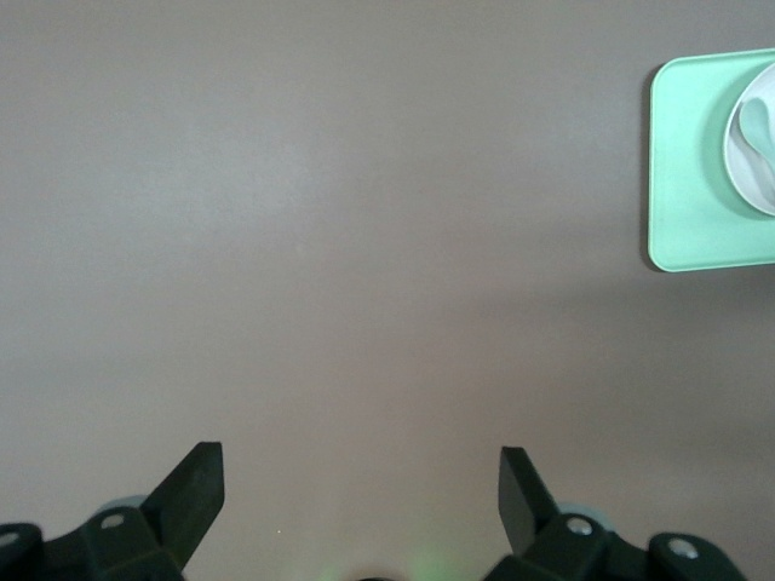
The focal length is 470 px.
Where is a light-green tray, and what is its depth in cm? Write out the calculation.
Position in the image: (704, 226)
Edge pixels: (711, 55), (711, 268)
Size in the image = 268 - 55 = 213 px
Physical size ≈ 26.8 cm
Distance from the camera = focal length * physical size / size in the image = 470 * 26.8 / 213 = 59.1 cm
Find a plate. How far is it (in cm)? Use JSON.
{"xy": [752, 178], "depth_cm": 59.7}
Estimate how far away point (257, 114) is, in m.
0.595
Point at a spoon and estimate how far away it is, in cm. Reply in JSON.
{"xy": [755, 111], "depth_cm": 57.5}
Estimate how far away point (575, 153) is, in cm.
60.4
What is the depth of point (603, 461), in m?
0.686
